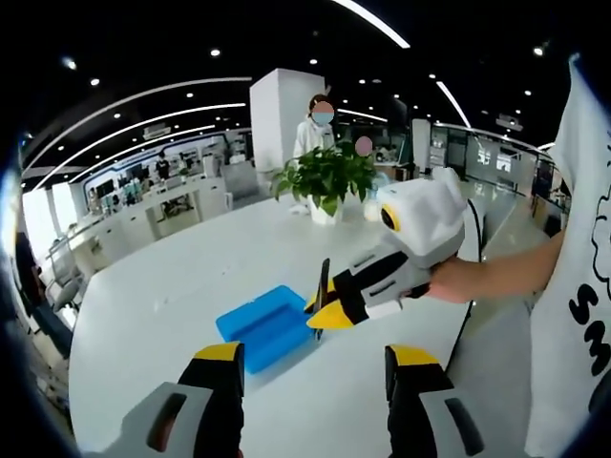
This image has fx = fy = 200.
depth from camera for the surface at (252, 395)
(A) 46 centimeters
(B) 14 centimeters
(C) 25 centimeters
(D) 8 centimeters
(C) 25 centimeters
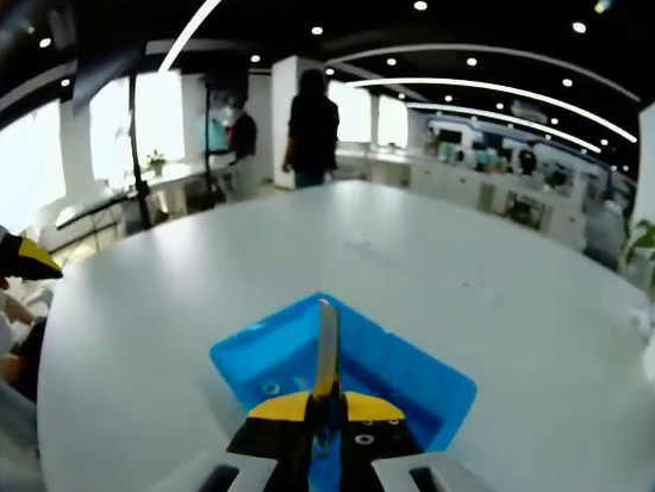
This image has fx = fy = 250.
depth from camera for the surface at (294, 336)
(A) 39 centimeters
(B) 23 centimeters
(B) 23 centimeters
